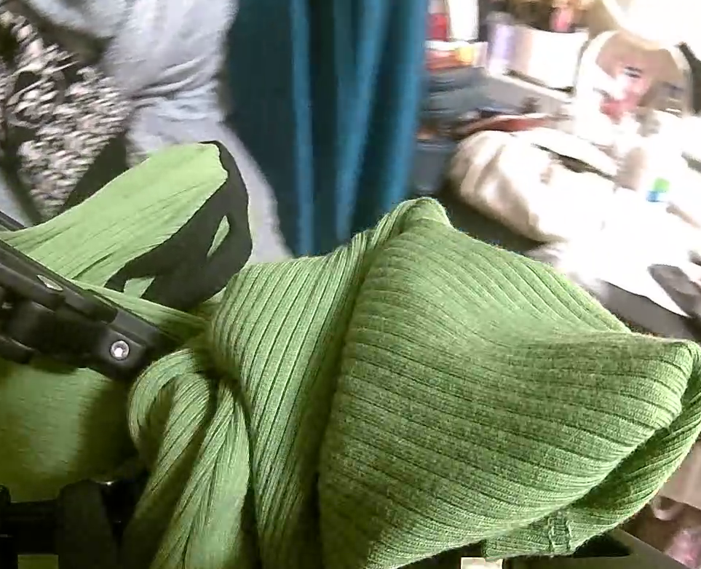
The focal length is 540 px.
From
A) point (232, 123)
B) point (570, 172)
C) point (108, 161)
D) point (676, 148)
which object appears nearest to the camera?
point (108, 161)

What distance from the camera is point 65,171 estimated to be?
341mm

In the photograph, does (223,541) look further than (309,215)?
No

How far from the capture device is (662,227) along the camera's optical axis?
27.14 inches

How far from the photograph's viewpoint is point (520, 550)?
2.62 inches

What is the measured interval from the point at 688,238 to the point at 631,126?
8.00 inches

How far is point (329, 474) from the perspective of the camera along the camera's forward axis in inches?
2.97

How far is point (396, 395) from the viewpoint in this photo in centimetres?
7.4

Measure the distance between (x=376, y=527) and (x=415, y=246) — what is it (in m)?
0.045

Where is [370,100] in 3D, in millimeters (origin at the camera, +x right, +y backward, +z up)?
(23, -505, 175)

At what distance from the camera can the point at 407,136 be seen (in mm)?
533

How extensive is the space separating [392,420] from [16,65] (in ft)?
1.386

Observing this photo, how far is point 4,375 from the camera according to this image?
4.73 inches

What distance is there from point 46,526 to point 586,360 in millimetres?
84

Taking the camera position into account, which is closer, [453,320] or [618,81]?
[453,320]

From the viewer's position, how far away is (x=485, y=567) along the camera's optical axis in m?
0.066

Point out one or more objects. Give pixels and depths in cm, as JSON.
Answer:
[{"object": "black-and-white patterned garment", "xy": [9, 102], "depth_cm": 32.5}]

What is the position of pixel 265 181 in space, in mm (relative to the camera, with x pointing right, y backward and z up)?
(-86, -556, 107)
